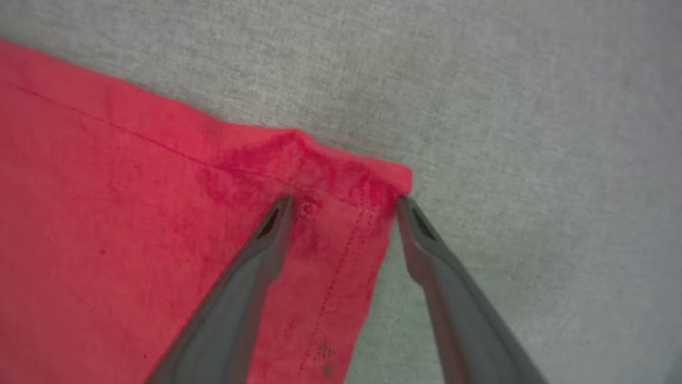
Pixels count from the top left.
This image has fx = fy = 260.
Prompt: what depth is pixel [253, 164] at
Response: 10cm

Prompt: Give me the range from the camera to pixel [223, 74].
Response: 10cm

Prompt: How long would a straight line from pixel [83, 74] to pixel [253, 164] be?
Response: 6cm

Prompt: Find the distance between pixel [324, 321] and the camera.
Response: 11cm

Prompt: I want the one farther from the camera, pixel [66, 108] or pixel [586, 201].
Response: pixel [586, 201]

